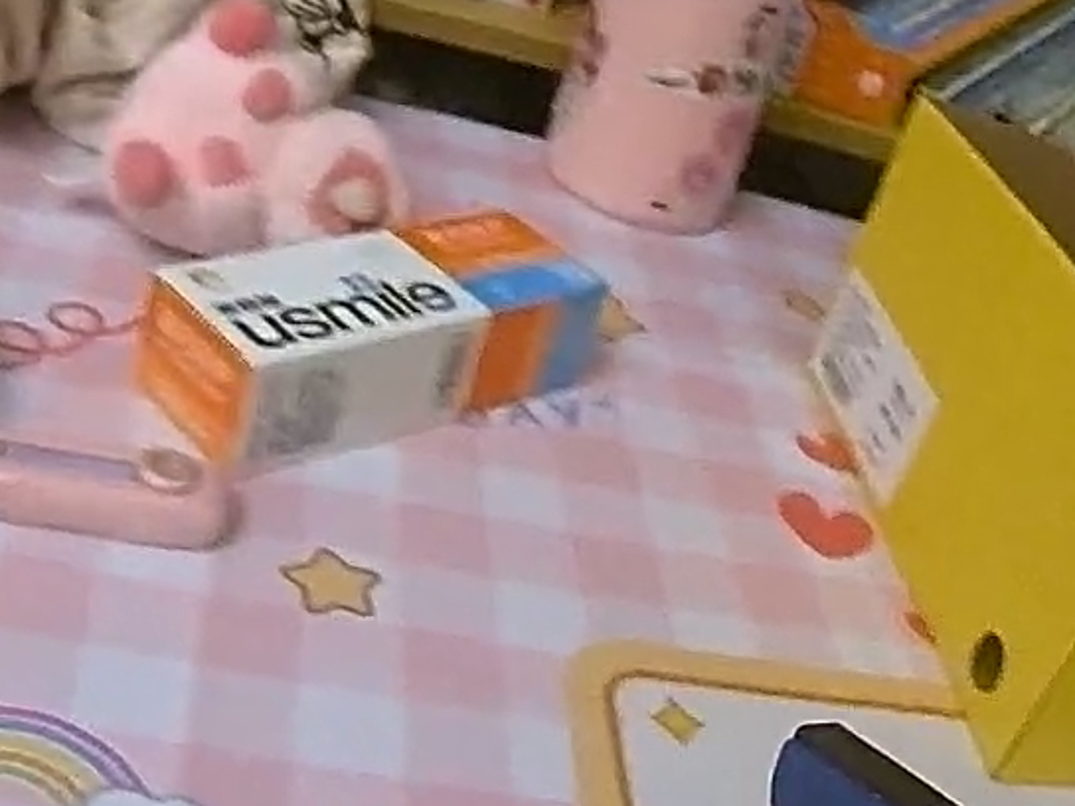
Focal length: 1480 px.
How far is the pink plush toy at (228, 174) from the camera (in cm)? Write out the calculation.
Real span ≈ 7.5 cm
Opposite edges: (151, 240), (323, 95)
Apparent span = √((323 − 151)² + (240 − 95)²) = 225 px
Distance from the camera = focal length × real span ÷ apparent span = 1480 × 7.5 ÷ 225 = 49.3 cm
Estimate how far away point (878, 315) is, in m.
0.502
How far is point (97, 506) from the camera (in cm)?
37.8
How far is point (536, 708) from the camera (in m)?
0.368
